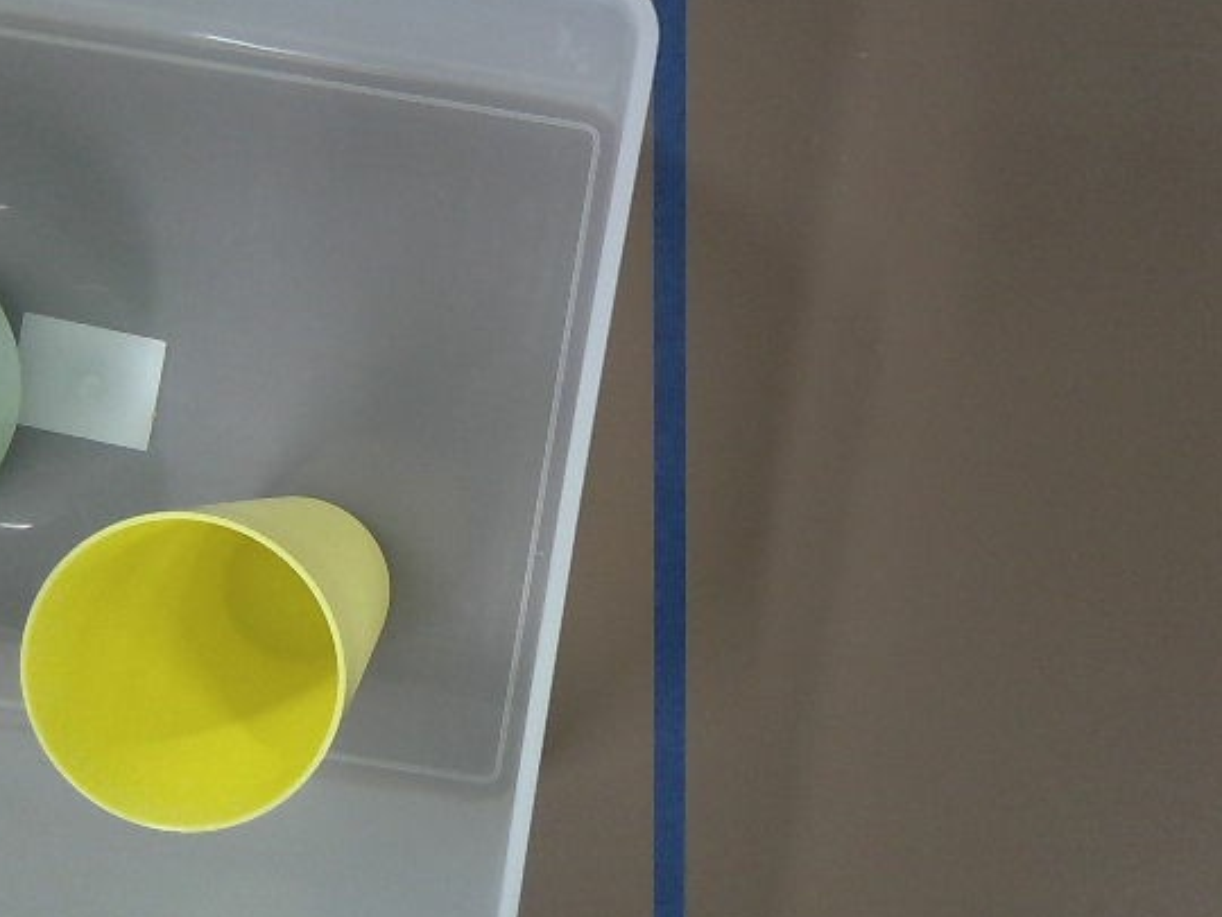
Input: Determine the physical width of the little white sticker seen at column 91, row 379. (Unit: centimetres)
Output: 4.2 centimeters.
